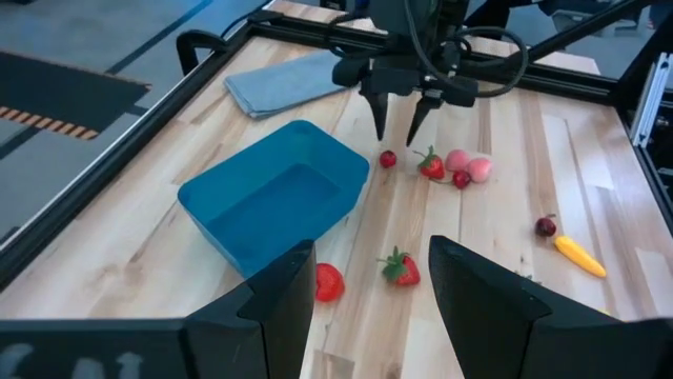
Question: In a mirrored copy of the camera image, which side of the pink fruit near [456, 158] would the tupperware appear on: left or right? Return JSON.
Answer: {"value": "right"}

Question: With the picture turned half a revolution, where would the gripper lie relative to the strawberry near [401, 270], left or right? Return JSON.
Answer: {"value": "right"}

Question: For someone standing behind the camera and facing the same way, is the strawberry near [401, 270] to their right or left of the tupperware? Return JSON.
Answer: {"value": "right"}

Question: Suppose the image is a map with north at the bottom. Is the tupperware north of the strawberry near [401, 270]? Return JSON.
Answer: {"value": "no"}

